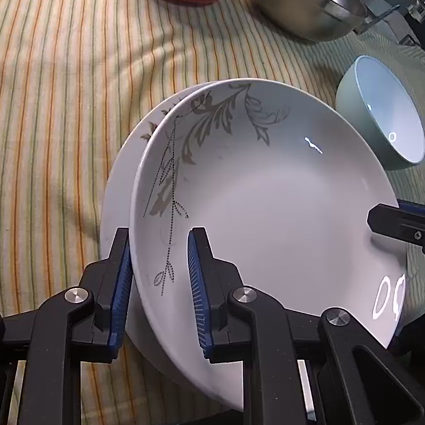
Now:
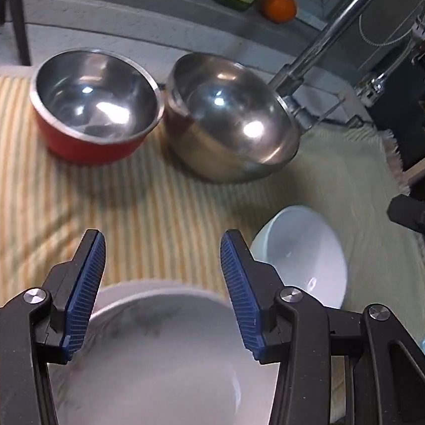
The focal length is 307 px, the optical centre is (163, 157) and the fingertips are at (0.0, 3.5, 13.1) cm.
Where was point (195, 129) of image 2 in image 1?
out of view
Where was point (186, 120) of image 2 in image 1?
out of view
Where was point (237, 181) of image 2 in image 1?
[317, 40]
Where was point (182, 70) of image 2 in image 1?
out of view
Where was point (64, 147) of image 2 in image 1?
out of view
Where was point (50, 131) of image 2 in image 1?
out of view
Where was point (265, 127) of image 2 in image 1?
out of view
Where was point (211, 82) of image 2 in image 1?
out of view
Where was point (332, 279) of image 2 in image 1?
[413, 139]
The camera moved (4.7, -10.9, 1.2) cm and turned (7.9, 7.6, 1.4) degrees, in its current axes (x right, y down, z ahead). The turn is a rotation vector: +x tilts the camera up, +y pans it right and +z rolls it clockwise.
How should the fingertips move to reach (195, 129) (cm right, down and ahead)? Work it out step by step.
Match in image 1: out of view, so can't triangulate
Estimated depth ≈ 24.2 cm
Right of the camera = (x − centre x) × depth / focal length = (195 − 163) × 24.2 / 307 = 2.5 cm
Down from the camera = (y − centre y) × depth / focal length = (129 − 157) × 24.2 / 307 = -2.2 cm
Offset = (right, down, depth) − fingertips = (2.5, -2.2, 24.2) − (0.0, 3.5, 13.1) = (2.5, -5.7, 11.1) cm
Would the fingertips close on that exact spot? no
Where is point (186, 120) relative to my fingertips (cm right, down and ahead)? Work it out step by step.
Match in image 1: out of view, so can't triangulate
Estimated depth ≈ 24.5 cm
Right of the camera = (x − centre x) × depth / focal length = (186 − 163) × 24.5 / 307 = 1.8 cm
Down from the camera = (y − centre y) × depth / focal length = (120 − 157) × 24.5 / 307 = -3.0 cm
Offset = (right, down, depth) − fingertips = (1.8, -3.0, 24.5) − (0.0, 3.5, 13.1) = (1.8, -6.5, 11.4) cm
Would the fingertips close on that exact spot? no
